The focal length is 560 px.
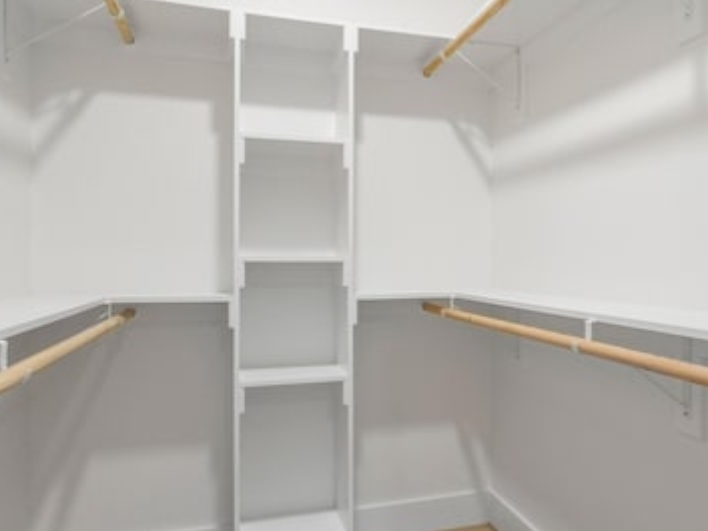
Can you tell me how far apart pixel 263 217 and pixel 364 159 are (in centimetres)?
47

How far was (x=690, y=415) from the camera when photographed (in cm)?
130

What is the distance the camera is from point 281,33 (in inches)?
81.1

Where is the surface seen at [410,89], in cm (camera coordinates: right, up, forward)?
(25, 74, 235)

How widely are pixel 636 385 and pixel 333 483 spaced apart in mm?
1279

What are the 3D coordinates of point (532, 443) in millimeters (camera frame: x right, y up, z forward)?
(691, -685, 2079)

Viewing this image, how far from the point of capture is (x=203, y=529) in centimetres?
219

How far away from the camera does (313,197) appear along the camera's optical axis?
7.36 feet

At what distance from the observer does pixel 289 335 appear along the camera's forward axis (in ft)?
7.36

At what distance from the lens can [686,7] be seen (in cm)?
130

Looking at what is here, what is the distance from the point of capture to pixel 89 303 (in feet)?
5.25

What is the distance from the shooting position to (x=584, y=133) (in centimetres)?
174

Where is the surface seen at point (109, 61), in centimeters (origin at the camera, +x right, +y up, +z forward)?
(-86, 73, 214)

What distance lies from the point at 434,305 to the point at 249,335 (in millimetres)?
720

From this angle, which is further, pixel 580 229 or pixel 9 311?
pixel 580 229

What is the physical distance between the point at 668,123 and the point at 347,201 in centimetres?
104

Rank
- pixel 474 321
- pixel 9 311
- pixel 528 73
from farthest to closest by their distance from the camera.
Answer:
pixel 528 73, pixel 474 321, pixel 9 311

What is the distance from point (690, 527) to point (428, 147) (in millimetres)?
1662

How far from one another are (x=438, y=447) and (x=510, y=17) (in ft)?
5.67

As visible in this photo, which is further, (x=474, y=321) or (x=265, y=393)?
(x=265, y=393)

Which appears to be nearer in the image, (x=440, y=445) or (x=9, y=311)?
(x=9, y=311)

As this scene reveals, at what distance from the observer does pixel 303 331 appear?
88.5 inches

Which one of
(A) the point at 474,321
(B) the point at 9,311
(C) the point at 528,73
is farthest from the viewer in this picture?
(C) the point at 528,73
